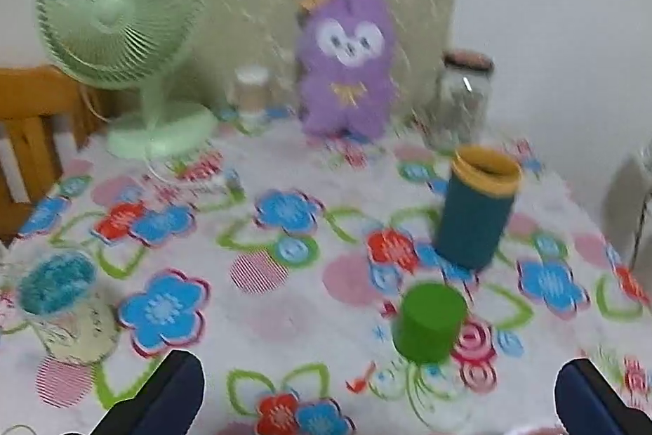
Prompt: What would you say the width of the green cup at [432, 311] is?
[1] 9 centimetres
[2] 5 centimetres
Response: [2]

Prompt: How far into the scene is the green cup at [432, 311], counting from the camera?
[1] 31 centimetres
[2] 22 centimetres
[3] 16 centimetres
Response: [1]

